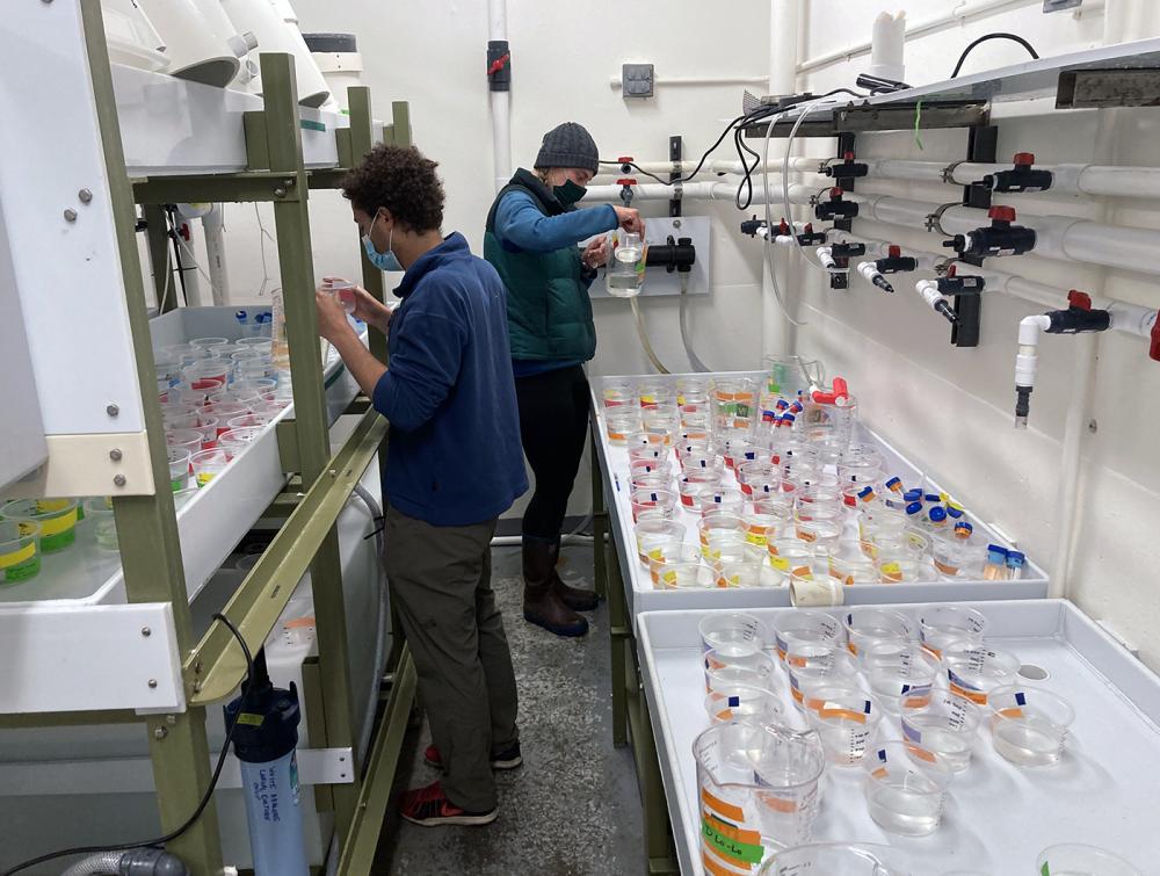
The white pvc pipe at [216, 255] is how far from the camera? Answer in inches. 165.0 in, roughly.
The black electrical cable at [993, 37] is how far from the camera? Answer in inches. 97.5 in, roughly.
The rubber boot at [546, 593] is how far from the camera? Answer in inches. 160.3 in, roughly.
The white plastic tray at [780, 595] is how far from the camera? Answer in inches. 92.7 in, roughly.
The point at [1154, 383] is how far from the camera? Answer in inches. 85.2 in, roughly.
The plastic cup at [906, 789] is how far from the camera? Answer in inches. 76.9 in, roughly.
